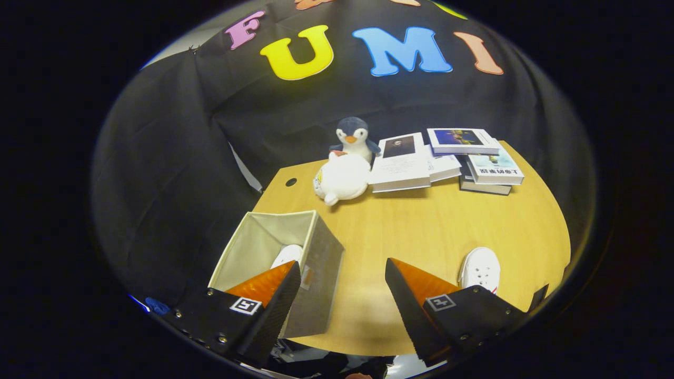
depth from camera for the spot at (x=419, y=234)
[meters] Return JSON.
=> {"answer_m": 0.373}
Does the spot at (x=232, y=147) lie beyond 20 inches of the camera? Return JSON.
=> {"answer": true}
